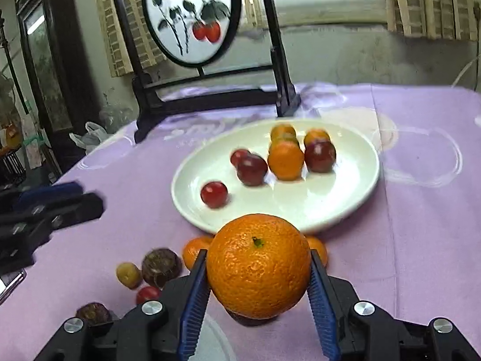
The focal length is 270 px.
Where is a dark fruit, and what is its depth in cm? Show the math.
Location: (214, 192)
Edges: (200, 194), (227, 194)
Size in the image = 227 − 200 = 27 px
Actual size ≈ 3.2 cm
Distance = focal length × actual size / size in the image = 270 × 3.2 / 27 = 32.0 cm
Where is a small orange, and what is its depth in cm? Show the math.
Location: (285, 160)
Edges: (285, 141), (285, 180)
Size in the image = 180 − 141 = 39 px
Actual size ≈ 4.8 cm
Distance = focal length × actual size / size in the image = 270 × 4.8 / 39 = 33.2 cm
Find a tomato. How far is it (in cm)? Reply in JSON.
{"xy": [214, 28], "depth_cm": 42.8}
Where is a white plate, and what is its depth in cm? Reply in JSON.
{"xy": [320, 200], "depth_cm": 30.0}
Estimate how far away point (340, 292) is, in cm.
8.5
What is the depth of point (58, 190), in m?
0.16
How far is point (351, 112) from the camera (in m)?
0.45
